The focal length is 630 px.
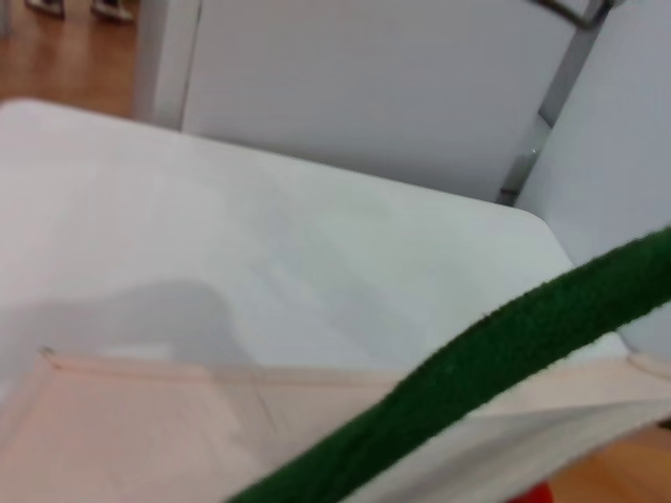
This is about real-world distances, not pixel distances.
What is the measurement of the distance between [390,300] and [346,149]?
25.8 cm

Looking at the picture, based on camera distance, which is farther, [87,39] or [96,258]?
[87,39]

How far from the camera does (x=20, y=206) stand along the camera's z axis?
0.465 meters

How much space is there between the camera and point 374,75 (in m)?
0.654

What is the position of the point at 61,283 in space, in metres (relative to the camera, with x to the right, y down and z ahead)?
(-0.179, 0.019, 0.407)

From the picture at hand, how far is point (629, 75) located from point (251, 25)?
36.4cm

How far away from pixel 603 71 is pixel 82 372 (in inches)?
21.98

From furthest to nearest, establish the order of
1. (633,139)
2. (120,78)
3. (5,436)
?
(120,78) → (633,139) → (5,436)

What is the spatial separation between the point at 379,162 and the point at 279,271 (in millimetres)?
269

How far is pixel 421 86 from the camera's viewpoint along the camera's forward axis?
0.666m

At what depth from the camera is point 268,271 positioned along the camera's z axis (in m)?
0.478

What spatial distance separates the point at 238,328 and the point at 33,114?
12.98 inches

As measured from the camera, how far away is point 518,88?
0.678 meters

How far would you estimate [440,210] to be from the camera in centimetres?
64.8

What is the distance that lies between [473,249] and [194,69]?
325 mm

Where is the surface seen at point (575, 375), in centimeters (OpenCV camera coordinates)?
(17.0, 9.0, 46.9)

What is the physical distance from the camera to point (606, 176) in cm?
62.1

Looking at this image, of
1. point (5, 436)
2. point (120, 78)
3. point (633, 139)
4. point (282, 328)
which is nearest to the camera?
point (5, 436)

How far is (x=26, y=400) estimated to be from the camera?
325mm

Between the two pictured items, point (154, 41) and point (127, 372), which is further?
point (154, 41)

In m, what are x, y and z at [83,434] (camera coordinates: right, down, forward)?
(-0.128, 0.090, 0.317)

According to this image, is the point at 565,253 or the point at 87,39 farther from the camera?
the point at 87,39

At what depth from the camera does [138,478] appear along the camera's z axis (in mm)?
304
